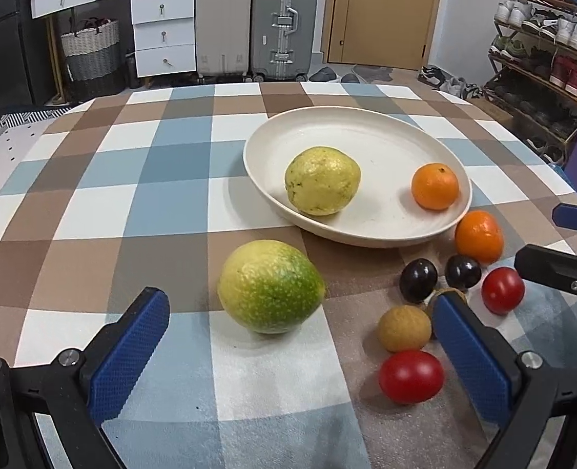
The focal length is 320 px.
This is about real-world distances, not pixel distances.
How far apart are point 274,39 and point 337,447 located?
2.002 metres

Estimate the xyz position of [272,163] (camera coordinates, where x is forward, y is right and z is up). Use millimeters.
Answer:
(308, -16, 70)

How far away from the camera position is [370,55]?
7.710ft

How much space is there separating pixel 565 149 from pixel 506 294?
1669mm

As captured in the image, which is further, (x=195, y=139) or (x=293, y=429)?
(x=195, y=139)

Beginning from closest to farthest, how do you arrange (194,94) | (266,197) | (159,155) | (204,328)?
(204,328) → (266,197) → (159,155) → (194,94)

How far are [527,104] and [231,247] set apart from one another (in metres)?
1.893

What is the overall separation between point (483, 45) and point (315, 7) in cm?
137.0

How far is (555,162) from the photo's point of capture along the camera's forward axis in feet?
4.050

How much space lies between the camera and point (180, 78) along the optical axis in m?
1.842

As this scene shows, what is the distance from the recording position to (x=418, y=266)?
202 millimetres

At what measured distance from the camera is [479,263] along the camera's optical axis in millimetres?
206

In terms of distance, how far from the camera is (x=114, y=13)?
1496 millimetres

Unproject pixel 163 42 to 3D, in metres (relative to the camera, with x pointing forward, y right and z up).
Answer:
(1.600, -0.804, 1.176)

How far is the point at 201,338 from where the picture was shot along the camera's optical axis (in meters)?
0.187

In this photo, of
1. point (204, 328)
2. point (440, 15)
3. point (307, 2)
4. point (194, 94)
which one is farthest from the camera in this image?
point (440, 15)

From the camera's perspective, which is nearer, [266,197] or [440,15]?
[266,197]

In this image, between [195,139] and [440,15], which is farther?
[440,15]

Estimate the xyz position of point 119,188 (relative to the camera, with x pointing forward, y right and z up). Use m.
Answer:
(0.283, -0.170, 0.042)

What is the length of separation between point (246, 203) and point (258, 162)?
44 mm

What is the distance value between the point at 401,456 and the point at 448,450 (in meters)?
0.029

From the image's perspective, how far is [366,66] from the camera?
2.399 meters

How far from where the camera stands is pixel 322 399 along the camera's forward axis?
0.162m
